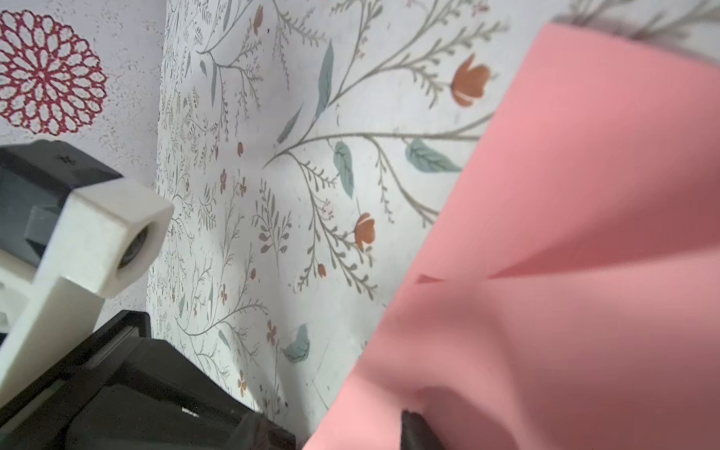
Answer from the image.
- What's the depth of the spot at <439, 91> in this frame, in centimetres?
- about 9.9 cm
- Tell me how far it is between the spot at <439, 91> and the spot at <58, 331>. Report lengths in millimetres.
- about 149 mm
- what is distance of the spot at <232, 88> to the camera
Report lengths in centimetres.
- about 24.7 cm
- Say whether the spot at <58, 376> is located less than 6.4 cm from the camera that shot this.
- no
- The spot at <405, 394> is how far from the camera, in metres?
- about 0.098 m
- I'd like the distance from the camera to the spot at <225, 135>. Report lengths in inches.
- about 10.1 in
